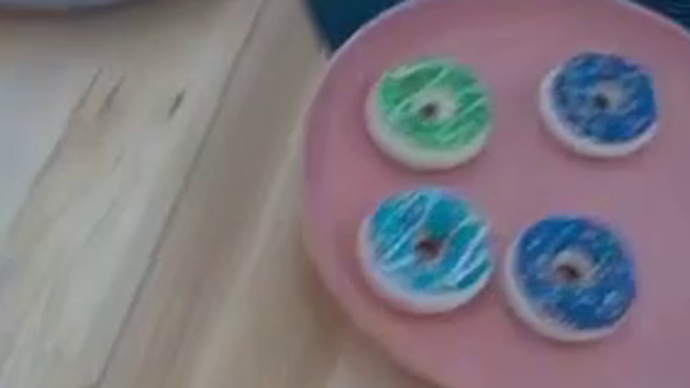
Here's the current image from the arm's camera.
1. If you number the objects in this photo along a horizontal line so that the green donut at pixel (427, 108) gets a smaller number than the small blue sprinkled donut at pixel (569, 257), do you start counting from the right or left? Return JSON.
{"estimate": "left"}
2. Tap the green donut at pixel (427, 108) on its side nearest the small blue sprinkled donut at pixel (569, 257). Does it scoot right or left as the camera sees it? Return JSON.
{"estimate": "left"}
